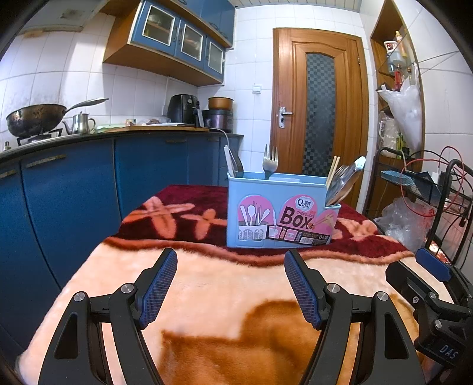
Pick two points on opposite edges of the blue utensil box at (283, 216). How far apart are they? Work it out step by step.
Actual span ≈ 12.3 cm
Edge pixels: (283, 248), (284, 173)
Span in pixels = √((284 − 283)² + (248 − 173)²) = 75 px
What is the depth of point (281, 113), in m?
1.315
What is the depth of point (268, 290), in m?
0.186
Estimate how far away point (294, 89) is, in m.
1.216
